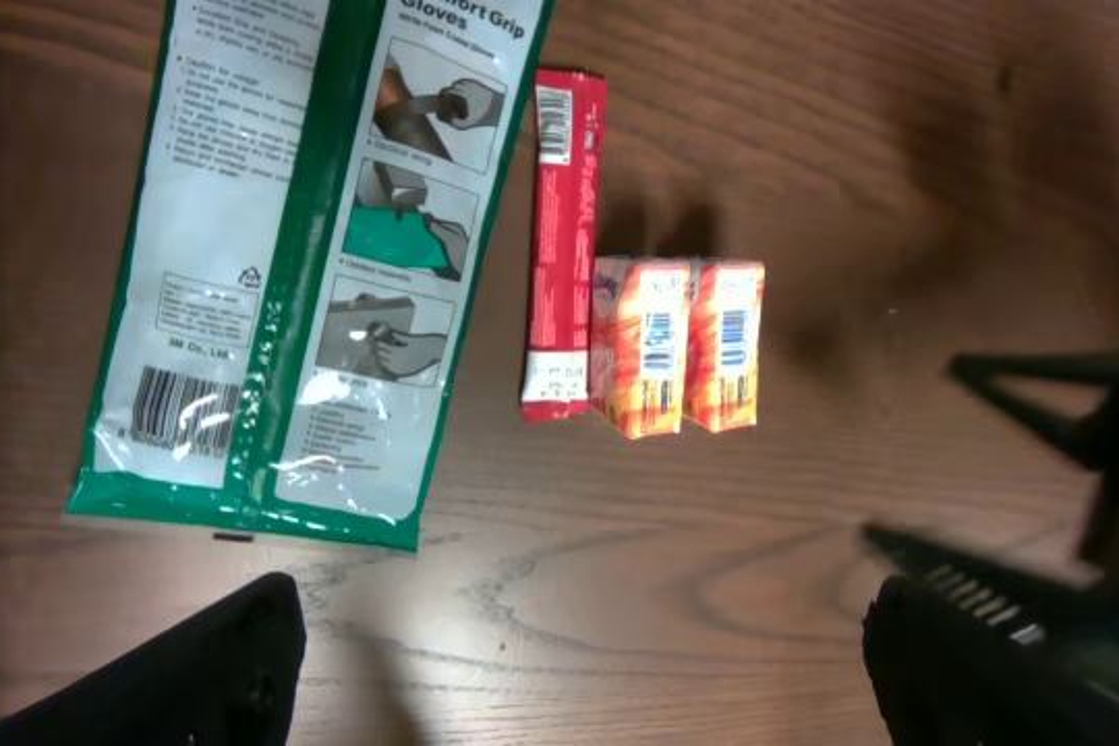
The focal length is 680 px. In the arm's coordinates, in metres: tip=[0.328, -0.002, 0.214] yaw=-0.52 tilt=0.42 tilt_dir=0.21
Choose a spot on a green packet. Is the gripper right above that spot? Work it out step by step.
Green packet: at (336, 104)
Spot straight below the gripper: (424, 369)
Offset right in the image ~ -0.031 m
Offset up in the image ~ 0.106 m
Image right, in the arm's axes = (cos(yaw), sin(yaw)) = (cos(-0.52), sin(-0.52)) = (0.868, -0.497)
Image up, in the arm's axes = (-sin(yaw), cos(yaw)) = (0.497, 0.868)
Move = offset right * image right + offset up * image up = -0.031 * (0.868, -0.497) + 0.106 * (0.497, 0.868) = (0.026, 0.107) m
Target = tip + move = (0.328, -0.002) + (0.026, 0.107) = (0.354, 0.105) m
Distance to move = sqrt(0.026**2 + 0.107**2) = 0.110 m
Lined up (within 0.02 m)? 0.110 >= 0.02, so no
